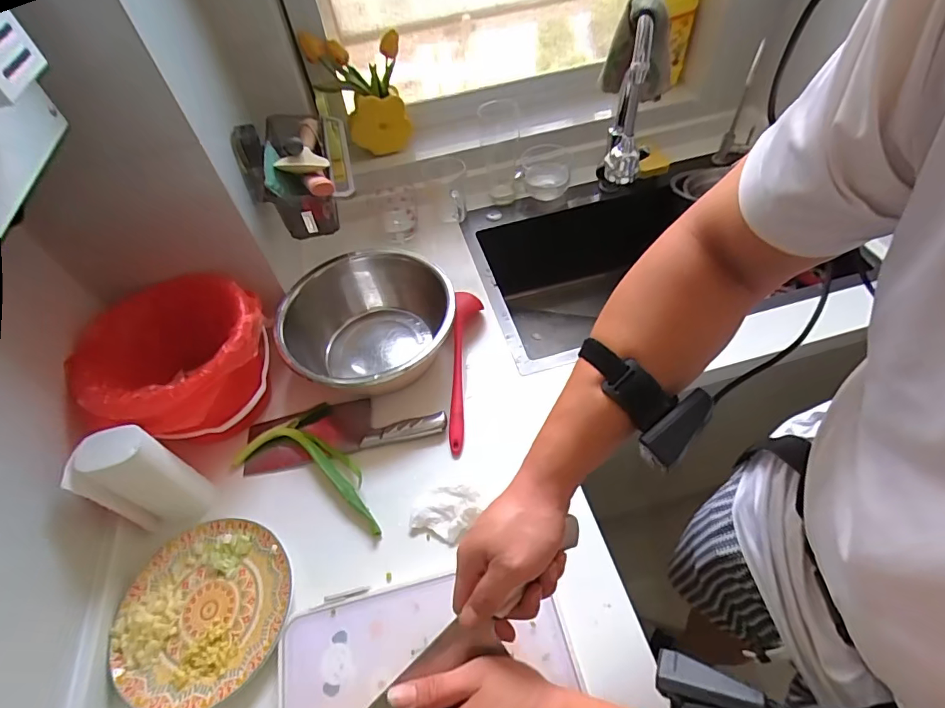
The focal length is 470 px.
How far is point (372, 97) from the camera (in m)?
0.931
